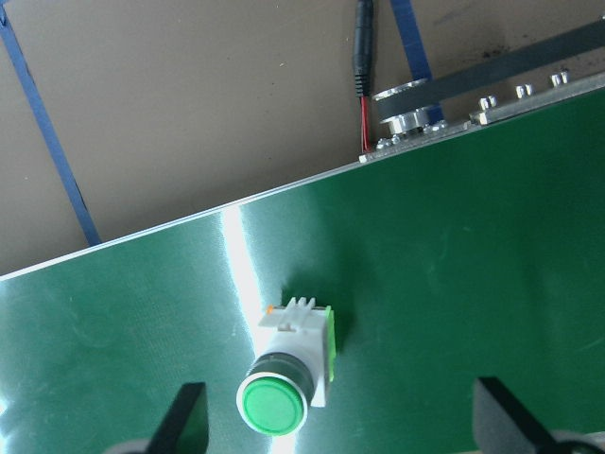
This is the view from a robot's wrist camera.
1. How big is the depth gap between the point at (162, 92) and the button near (285, 379)?
(A) 9.8 cm
(B) 4.9 cm
A
2. distance from the green belt near (454, 266) to the point at (442, 288)?
1.2 cm
3. Which is nearer to the camera, would you say: the point at (120, 192) or the point at (442, 288)?
(A) the point at (442, 288)
(B) the point at (120, 192)
A
4. what depth is the green belt near (454, 266) at
(A) 20.2 cm
(B) 10.6 cm
(C) 38.5 cm
A
5. In three-dimensional space, how far apart are the button near (285, 379) and the point at (46, 366)?
(A) 9.6 cm
(B) 5.3 cm
(C) 17.5 cm
C
6. Looking at this photo, what's the depth of the point at (352, 267)?
(A) 34.0 cm
(B) 21.2 cm
B
7. checking depth order, the point at (46, 366) or the point at (420, 353) nearer the camera?
(A) the point at (46, 366)
(B) the point at (420, 353)
B
